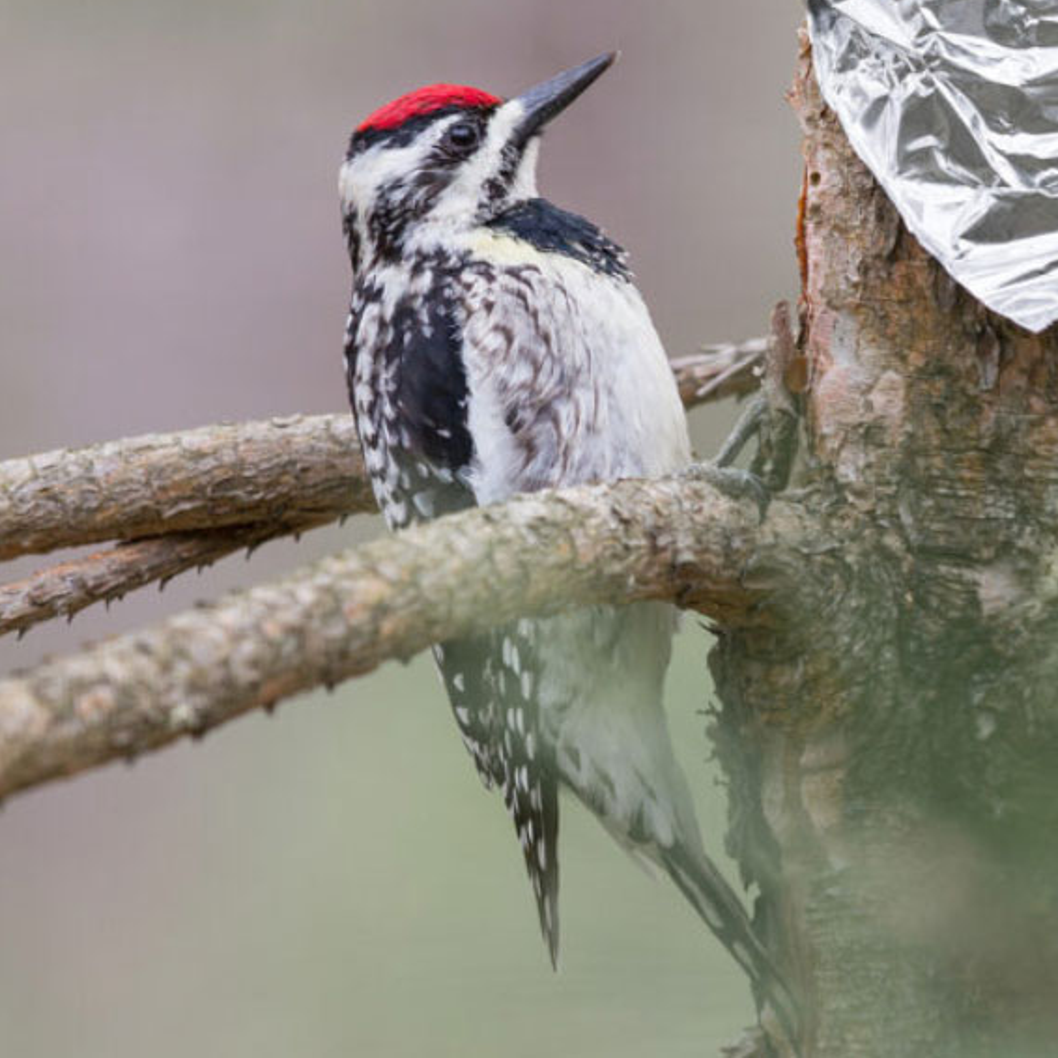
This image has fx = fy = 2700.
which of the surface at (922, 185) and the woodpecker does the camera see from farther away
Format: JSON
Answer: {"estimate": "woodpecker"}
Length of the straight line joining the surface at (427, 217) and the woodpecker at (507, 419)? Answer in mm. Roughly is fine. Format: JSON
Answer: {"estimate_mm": 60}
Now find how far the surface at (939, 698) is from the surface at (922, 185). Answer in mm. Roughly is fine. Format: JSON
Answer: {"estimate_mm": 74}
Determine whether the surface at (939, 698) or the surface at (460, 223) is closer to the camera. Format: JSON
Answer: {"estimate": "surface at (939, 698)"}
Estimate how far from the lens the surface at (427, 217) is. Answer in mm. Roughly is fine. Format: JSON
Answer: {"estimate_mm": 571}
